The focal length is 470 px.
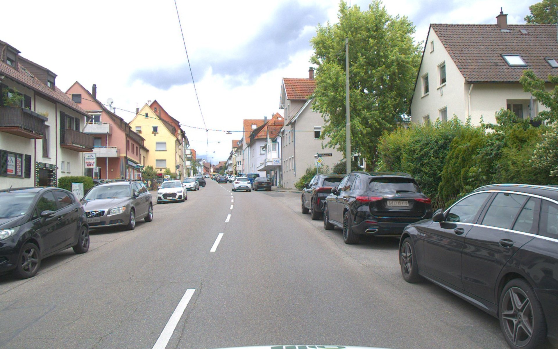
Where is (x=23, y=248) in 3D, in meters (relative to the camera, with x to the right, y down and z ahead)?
(-4.25, 1.20, 7.69)

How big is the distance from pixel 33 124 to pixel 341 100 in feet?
64.6

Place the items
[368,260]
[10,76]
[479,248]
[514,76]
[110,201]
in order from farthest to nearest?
1. [514,76]
2. [10,76]
3. [110,201]
4. [368,260]
5. [479,248]

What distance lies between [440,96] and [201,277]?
26.9 m

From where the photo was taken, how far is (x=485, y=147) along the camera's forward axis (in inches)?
534

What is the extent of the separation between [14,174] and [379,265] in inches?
936

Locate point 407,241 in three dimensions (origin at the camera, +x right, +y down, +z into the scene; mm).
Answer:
(1871, 1005, 7055)

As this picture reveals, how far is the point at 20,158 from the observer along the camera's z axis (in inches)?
1100

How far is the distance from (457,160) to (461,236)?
34.7 ft

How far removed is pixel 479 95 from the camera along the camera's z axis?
89.0ft

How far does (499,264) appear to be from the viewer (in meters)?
4.66

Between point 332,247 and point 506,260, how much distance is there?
543cm

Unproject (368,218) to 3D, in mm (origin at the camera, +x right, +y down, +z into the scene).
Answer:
(1805, 949, 10029)

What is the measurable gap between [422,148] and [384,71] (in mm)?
16767

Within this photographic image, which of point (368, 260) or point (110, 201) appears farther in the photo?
point (110, 201)

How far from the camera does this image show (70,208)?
9.66m

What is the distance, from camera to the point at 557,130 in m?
9.61

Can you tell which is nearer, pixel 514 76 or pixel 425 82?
pixel 514 76

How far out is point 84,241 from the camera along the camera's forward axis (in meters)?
10.0

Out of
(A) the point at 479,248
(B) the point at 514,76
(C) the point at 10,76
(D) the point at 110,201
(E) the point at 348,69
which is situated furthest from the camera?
(E) the point at 348,69

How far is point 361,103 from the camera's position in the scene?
34514 millimetres

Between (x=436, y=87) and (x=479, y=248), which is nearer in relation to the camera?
(x=479, y=248)

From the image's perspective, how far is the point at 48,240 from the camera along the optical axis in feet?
27.5
